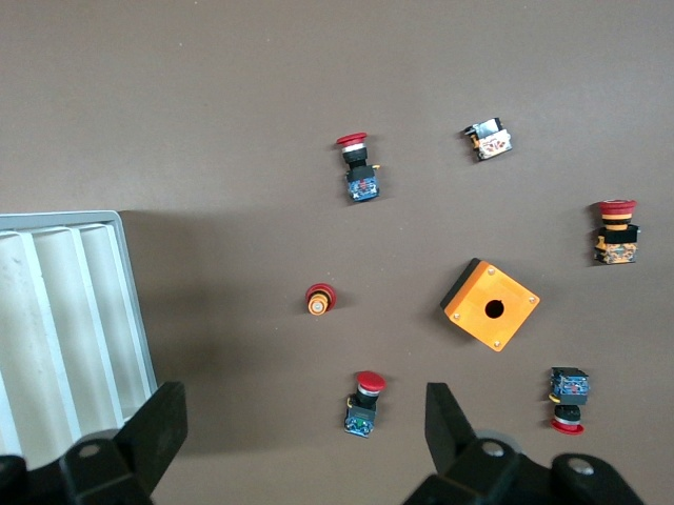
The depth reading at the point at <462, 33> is 477 millimeters.
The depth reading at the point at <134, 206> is 526 millimeters.
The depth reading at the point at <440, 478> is 88 millimeters.
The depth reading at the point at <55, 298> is 420 millimeters.
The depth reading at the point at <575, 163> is 491 millimeters.
